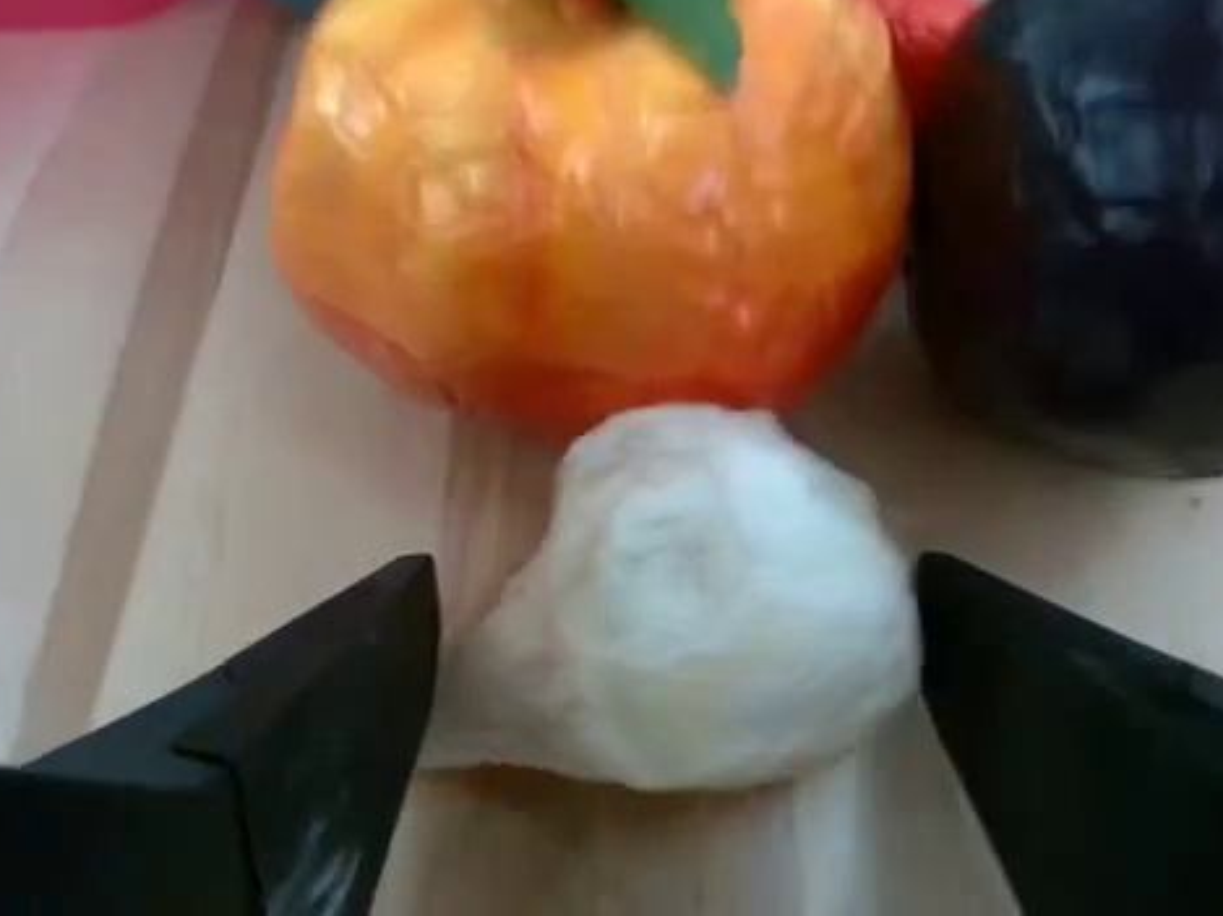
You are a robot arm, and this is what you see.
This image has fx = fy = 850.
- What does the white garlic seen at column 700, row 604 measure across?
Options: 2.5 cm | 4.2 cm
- 4.2 cm
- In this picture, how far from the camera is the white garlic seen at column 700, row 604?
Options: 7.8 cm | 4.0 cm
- 7.8 cm
